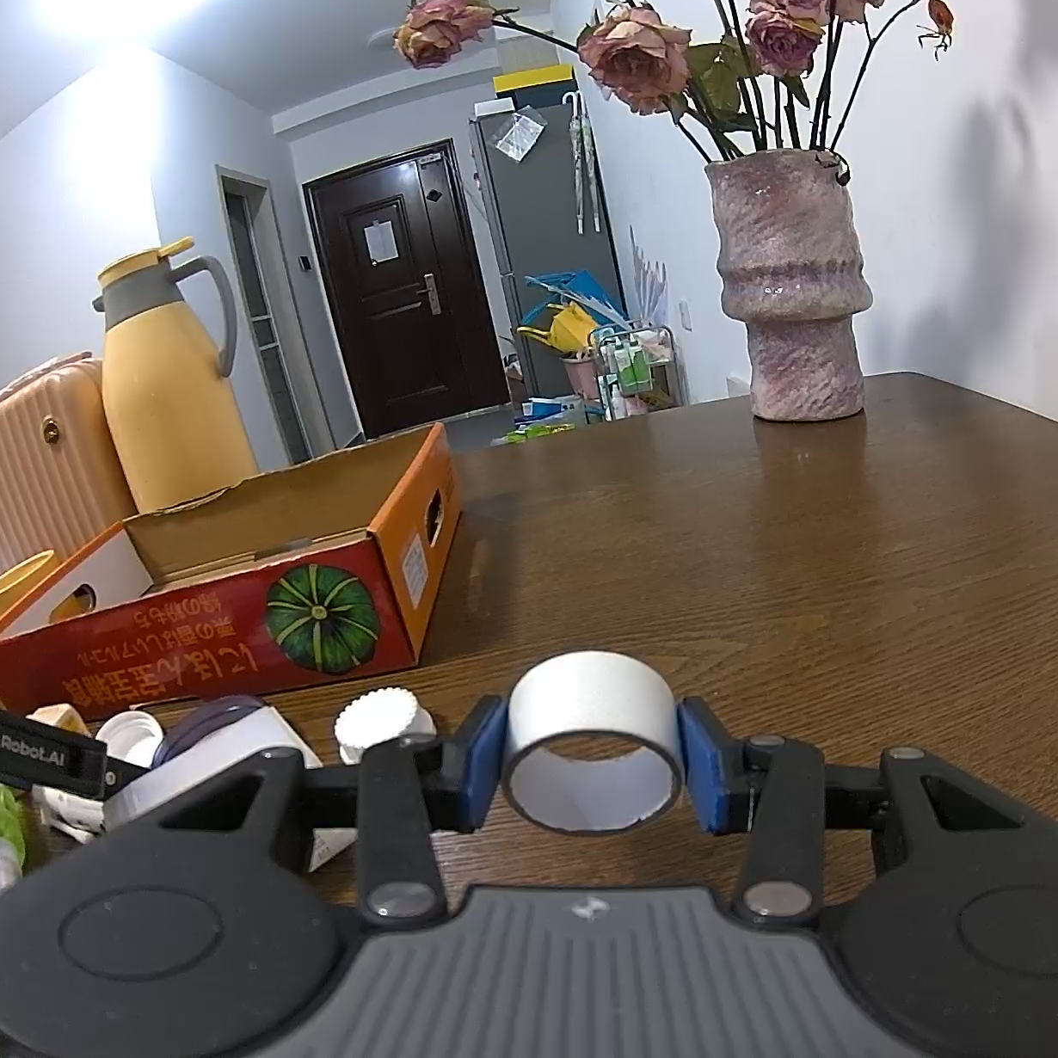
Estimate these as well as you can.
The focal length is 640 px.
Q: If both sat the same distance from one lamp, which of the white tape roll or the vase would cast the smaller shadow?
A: the white tape roll
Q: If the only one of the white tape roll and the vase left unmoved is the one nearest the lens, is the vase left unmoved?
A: no
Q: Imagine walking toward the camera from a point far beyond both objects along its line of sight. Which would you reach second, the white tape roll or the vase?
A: the white tape roll
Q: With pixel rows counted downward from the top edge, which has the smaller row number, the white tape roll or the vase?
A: the vase
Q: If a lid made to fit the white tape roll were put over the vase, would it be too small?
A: yes
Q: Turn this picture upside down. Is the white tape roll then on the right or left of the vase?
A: right
